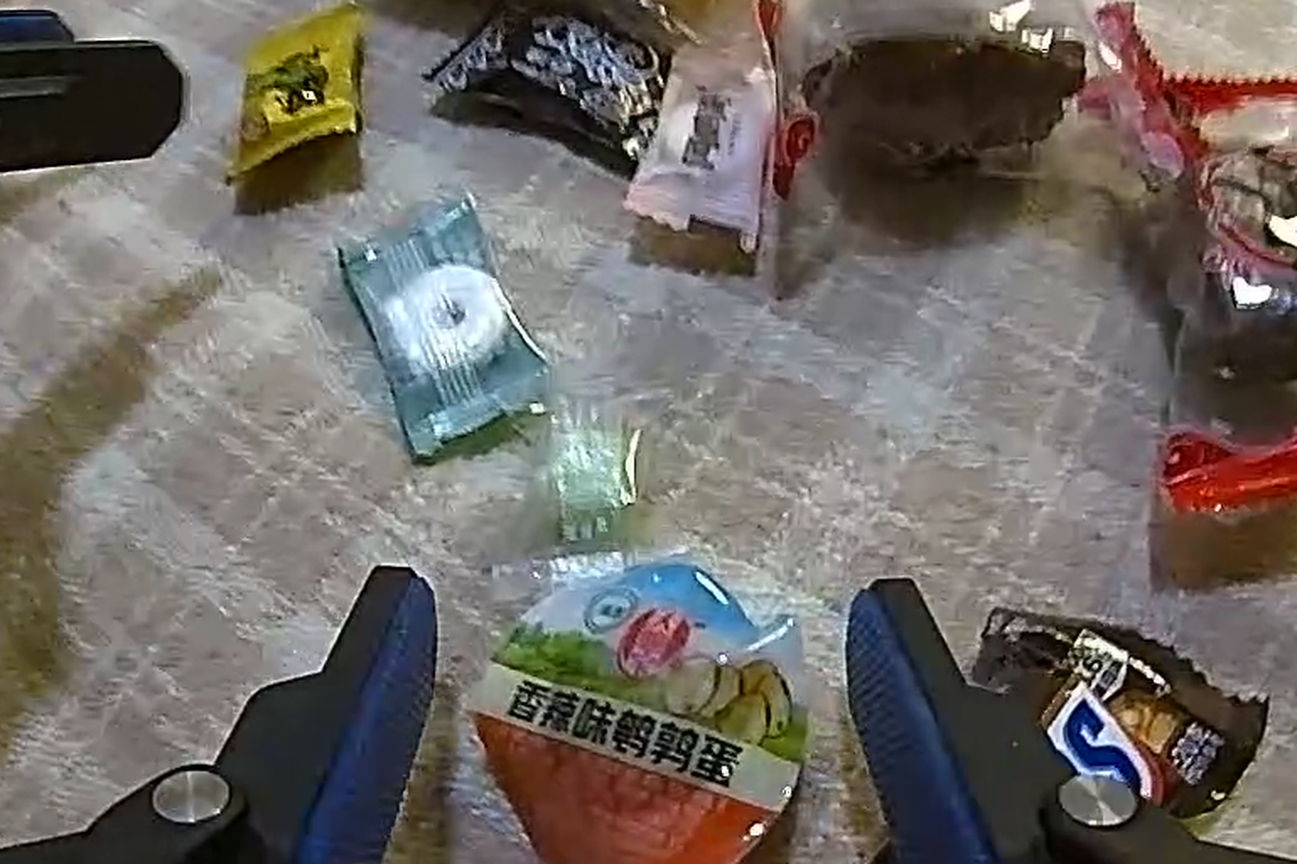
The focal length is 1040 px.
Looking at this photo, which side of the round orange-and-green egg snack pack holds the teal mint, right or left?
Left
Which sits closer to the frame's left border: the teal mint or the round orange-and-green egg snack pack?
The teal mint
Does the pink packet located at (709,140) miss out on being the less distant of it and the round orange-and-green egg snack pack from the lens?
Yes
